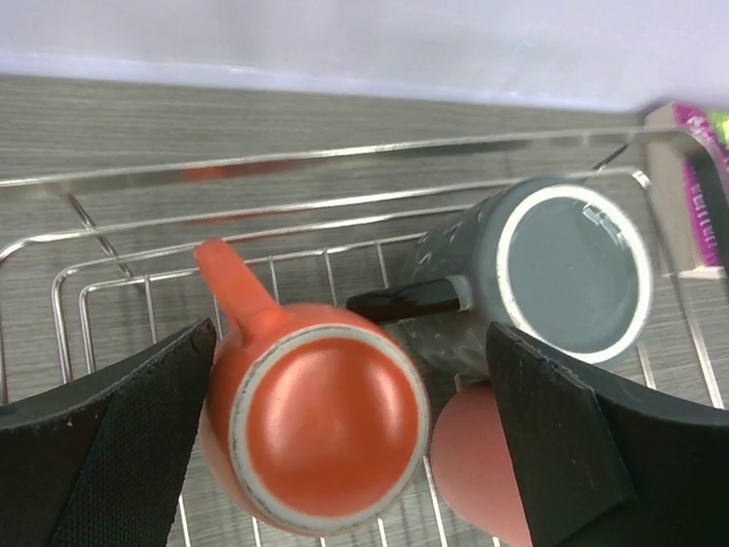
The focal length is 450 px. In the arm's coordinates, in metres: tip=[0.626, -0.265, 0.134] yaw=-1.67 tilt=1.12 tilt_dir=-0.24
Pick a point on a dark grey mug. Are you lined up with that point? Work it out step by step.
Dark grey mug: pixel (545, 259)
Where the gripper would land if lowered vertically: (355, 330)
Gap right in the picture ≈ 0.073 m
Gap up in the picture ≈ 0.027 m
Picture right, in the arm's axes = (cos(yaw), sin(yaw)) = (cos(-1.67), sin(-1.67)) = (-0.099, -0.995)
Picture up, in the arm's axes = (-sin(yaw), cos(yaw)) = (0.995, -0.099)
Move = gap right * picture right + gap up * picture up = 0.073 * (-0.099, -0.995) + 0.027 * (0.995, -0.099) = (0.020, -0.075) m
New position = tip + move = (0.626, -0.265) + (0.020, -0.075) = (0.646, -0.340) m
Distance to move = sqrt(0.020^2 + (-0.075)^2) = 0.078 m
Lined up (within 0.02 m)? 0.078 >= 0.02, so no
